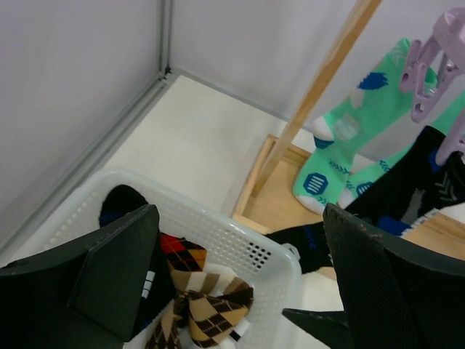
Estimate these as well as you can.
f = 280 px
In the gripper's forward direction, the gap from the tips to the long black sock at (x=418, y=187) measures 0.095m.
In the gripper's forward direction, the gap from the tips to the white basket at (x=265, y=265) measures 0.102m.
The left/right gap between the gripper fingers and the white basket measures 0.045m right.
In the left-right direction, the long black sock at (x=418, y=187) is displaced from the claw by 0.184m right.
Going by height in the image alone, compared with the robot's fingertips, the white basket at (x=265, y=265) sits lower.
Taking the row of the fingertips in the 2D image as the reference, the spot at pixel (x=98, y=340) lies below it.
